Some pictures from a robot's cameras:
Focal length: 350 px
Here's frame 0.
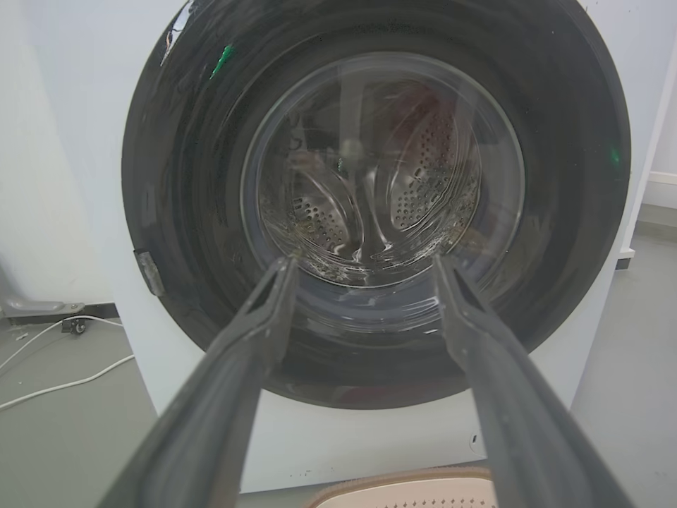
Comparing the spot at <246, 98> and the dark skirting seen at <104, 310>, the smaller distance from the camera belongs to the spot at <246, 98>.
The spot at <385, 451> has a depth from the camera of fifty-four centimetres.
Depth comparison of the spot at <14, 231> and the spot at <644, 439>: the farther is the spot at <14, 231>.
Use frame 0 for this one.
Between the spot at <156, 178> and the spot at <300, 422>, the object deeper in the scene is the spot at <300, 422>.
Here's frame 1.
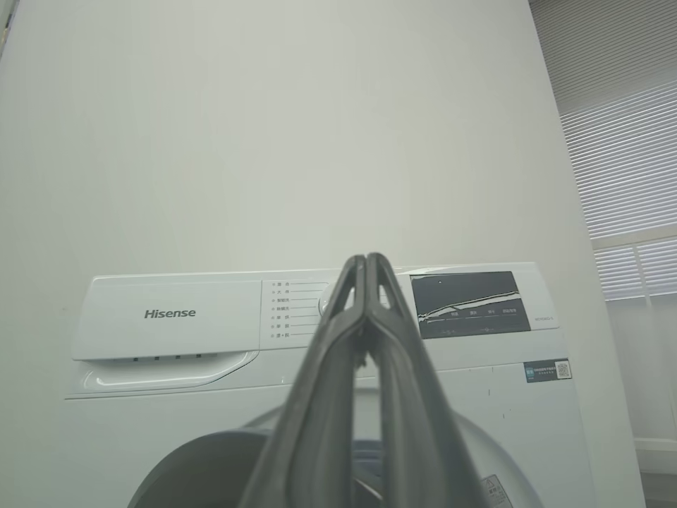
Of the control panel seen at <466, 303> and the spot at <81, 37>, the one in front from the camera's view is the control panel seen at <466, 303>.
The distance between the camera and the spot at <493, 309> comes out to forty-six centimetres.
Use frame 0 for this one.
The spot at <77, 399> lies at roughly eighty-four centimetres from the camera.
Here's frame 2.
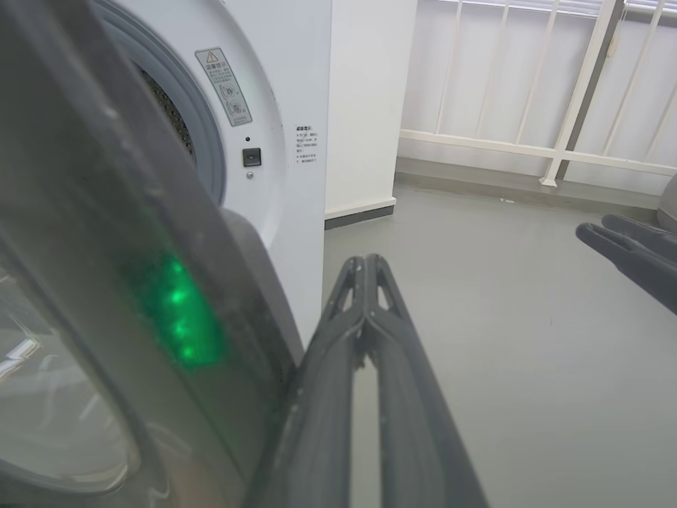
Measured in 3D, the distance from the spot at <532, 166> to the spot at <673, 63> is seventy-one centimetres.
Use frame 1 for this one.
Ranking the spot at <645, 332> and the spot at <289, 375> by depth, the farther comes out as the spot at <645, 332>.
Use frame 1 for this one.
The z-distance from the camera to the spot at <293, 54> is one hundred twenty centimetres.
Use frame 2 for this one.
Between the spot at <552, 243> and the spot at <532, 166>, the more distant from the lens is the spot at <532, 166>.
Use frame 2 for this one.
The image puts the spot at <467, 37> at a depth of one hundred forty-eight centimetres.
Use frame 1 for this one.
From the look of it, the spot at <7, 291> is eighty-five centimetres from the camera.
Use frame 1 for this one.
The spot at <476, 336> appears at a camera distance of forty-five centimetres.
